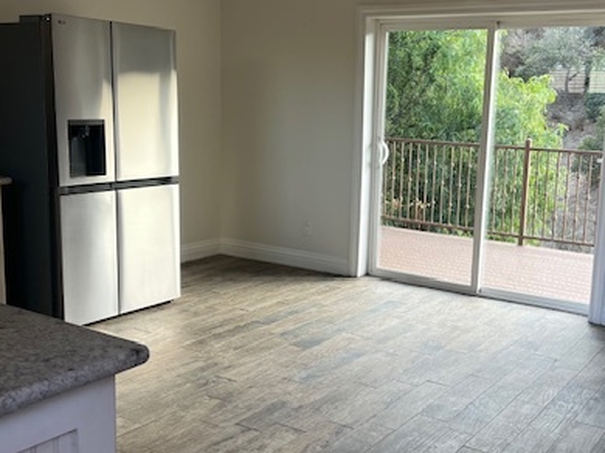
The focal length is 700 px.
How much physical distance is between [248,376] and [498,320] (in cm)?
175

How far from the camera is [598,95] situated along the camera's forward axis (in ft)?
14.3

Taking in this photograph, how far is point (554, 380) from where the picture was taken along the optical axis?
136 inches

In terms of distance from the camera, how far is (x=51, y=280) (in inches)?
158

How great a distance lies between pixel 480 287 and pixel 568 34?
1.82m

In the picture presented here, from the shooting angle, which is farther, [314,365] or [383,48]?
[383,48]

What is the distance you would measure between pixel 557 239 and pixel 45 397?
4569 millimetres

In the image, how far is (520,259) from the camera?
5.16m

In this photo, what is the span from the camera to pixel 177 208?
461cm

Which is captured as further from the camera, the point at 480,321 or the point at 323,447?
the point at 480,321

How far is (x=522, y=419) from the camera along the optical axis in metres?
3.06

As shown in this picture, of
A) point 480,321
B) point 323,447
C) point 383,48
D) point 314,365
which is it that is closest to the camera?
point 323,447

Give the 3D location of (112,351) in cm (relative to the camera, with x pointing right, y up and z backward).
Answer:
(-34, -22, -129)

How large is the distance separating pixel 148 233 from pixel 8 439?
132 inches

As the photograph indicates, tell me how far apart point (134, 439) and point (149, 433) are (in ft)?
0.23

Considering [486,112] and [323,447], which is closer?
[323,447]

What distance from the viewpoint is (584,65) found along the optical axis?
14.3ft

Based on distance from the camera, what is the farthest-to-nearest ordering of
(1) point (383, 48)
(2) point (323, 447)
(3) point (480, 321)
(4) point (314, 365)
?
(1) point (383, 48)
(3) point (480, 321)
(4) point (314, 365)
(2) point (323, 447)

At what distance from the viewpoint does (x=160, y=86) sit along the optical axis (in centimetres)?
437

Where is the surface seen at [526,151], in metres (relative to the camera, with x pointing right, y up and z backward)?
(1.61, 0.54, -4.91)

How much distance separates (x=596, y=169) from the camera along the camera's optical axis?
15.7ft

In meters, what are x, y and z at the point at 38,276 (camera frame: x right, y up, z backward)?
(-1.48, -0.28, -4.08)

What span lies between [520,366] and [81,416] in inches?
113
